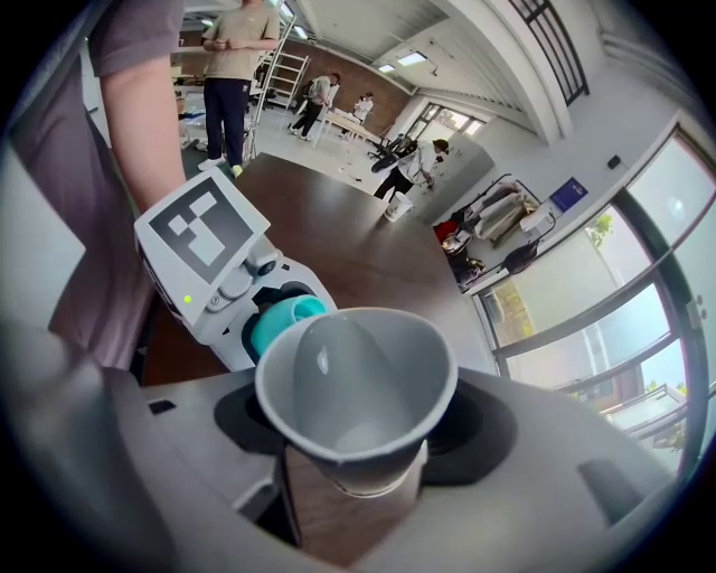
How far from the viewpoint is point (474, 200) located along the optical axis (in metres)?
1.978

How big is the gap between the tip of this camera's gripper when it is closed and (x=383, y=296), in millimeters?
285

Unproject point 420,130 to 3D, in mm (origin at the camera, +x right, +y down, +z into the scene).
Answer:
(1869, -4667, 4110)

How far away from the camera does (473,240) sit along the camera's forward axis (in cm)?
222.1

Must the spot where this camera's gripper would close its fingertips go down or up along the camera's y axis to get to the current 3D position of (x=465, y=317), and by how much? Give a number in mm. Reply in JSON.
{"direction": "down", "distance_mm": 82}

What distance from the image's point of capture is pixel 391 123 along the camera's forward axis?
15.613ft

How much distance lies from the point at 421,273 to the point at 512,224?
6.766ft

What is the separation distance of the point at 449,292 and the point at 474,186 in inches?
113.18

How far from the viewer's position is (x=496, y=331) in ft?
6.572

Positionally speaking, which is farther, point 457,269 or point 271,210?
point 457,269

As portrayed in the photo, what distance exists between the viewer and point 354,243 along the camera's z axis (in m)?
0.427

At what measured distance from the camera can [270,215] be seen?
0.341 metres

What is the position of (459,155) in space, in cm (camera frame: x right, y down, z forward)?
(161.4, -202.8, 215.5)

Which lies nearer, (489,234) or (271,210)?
(271,210)

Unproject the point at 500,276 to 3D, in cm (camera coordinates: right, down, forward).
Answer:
(197.6, -2.7, 198.0)

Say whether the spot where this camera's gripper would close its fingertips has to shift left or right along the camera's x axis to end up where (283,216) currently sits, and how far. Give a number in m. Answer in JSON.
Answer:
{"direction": "left", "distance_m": 0.171}

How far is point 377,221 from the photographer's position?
0.539 metres

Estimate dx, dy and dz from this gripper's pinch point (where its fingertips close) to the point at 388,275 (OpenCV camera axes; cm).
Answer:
(8.0, -6.1, 32.2)

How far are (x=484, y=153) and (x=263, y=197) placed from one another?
309.8cm

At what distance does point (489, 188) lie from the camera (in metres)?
1.819

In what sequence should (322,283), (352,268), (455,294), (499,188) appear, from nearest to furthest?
(322,283) < (352,268) < (455,294) < (499,188)

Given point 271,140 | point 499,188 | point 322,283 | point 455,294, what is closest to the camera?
point 322,283

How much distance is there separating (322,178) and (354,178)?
275.1 cm

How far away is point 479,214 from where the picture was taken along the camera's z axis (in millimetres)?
1799

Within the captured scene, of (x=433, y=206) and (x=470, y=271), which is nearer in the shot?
(x=470, y=271)

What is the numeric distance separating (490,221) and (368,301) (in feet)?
6.965

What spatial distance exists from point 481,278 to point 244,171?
2.495m
